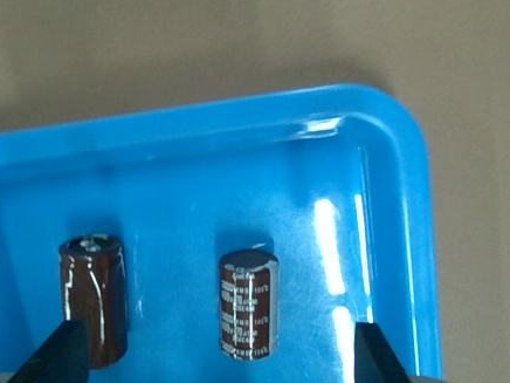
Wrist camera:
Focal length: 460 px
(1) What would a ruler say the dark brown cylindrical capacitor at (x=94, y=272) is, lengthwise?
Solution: It comes to about 6.6 centimetres.
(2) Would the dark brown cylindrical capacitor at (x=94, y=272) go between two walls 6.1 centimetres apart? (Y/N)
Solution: Y
